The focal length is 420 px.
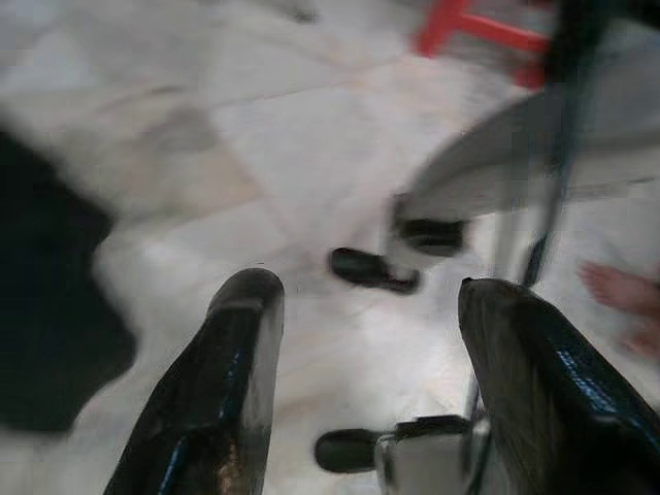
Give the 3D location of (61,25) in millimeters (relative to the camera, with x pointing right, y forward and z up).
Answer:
(-583, 885, 481)

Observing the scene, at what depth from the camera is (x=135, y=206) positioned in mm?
821

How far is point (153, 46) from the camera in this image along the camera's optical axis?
0.90 meters

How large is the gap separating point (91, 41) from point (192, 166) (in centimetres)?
36.0

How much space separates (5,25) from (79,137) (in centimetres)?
29.9

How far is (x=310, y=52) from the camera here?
0.95 metres

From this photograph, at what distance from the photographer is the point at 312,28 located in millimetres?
974

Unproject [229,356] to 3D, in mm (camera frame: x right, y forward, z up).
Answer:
(-16, 64, -16)

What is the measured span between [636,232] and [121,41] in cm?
125.2

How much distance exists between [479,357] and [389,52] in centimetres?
103.1

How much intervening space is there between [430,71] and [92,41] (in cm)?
75.8

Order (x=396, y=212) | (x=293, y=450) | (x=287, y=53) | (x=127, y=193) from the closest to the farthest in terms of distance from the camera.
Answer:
1. (x=396, y=212)
2. (x=293, y=450)
3. (x=127, y=193)
4. (x=287, y=53)

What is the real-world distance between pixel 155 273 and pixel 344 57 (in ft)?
2.10

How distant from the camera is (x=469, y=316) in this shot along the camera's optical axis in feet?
0.33

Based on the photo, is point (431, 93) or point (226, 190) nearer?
point (226, 190)

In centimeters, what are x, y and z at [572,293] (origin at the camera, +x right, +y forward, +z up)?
(52.2, 90.9, -9.5)

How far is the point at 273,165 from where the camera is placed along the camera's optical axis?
87.2cm

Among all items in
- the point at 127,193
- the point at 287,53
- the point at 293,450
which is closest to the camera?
the point at 293,450

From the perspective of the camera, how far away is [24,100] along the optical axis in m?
0.84

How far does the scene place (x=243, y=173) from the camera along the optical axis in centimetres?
86.0

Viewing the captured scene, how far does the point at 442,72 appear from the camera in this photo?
39.54 inches

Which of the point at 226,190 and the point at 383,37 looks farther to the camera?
the point at 383,37

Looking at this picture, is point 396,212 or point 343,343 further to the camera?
point 343,343
